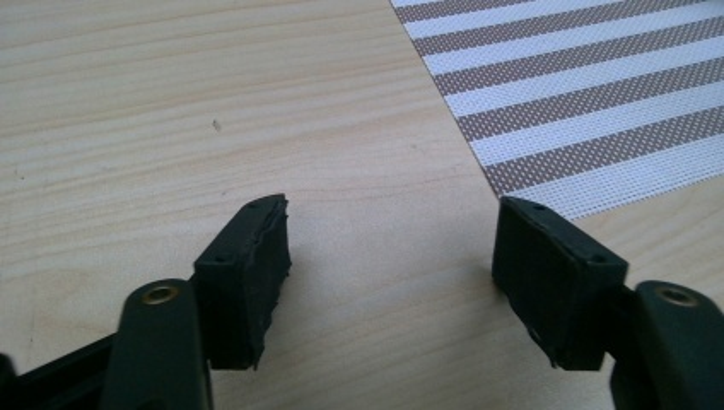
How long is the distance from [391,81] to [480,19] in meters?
0.057

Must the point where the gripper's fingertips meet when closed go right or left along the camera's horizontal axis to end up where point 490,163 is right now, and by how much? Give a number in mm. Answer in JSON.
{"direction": "right", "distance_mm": 34}

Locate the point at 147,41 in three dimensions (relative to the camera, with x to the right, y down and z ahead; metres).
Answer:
(-0.090, -0.068, 0.154)

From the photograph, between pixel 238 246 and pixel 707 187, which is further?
pixel 707 187

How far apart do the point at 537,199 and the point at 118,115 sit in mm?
149

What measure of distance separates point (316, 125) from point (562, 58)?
0.350 ft

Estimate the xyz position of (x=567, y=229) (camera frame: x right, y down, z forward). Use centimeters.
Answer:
(4.3, 0.5, 7.7)

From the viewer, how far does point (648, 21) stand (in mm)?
167

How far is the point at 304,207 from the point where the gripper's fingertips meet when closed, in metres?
0.029

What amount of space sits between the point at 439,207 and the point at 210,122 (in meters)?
0.086

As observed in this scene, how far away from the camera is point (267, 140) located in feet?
0.426

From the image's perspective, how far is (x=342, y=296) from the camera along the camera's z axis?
4.09 inches

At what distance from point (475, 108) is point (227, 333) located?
0.376 ft

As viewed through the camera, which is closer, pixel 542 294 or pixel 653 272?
pixel 542 294

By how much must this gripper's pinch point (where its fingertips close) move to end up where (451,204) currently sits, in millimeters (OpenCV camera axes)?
(19, -8, 5)

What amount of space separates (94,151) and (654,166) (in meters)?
0.193

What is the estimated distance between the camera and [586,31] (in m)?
0.162

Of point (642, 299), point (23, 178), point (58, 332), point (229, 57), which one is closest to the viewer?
point (642, 299)

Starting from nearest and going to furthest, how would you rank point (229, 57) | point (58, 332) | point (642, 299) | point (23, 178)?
point (642, 299) < point (58, 332) < point (23, 178) < point (229, 57)

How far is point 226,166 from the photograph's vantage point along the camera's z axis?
124 mm

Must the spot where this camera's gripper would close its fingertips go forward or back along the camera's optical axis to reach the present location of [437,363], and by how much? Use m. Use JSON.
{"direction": "back", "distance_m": 0.018}

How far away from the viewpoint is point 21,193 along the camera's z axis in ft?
0.385

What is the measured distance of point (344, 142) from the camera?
5.12 inches

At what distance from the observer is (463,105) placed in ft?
0.457

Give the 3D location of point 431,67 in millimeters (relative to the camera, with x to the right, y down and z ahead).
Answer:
(28, -55, 149)

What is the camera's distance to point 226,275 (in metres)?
0.064

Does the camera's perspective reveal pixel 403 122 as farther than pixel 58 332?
Yes
